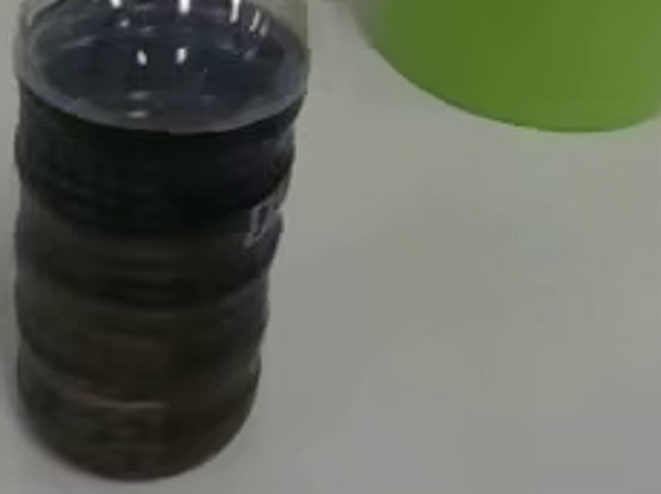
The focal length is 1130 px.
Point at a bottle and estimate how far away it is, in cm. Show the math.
Pixel: (165, 168)
Edges: (18, 123), (297, 123)
Span in pixels = 297 - 18 = 279 px
Real span ≈ 6.4 cm
Depth = focal length * real span / span in pixels = 1130 * 6.4 / 279 = 25.9 cm
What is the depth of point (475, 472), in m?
0.32
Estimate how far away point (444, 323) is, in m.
0.37
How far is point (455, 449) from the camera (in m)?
0.32
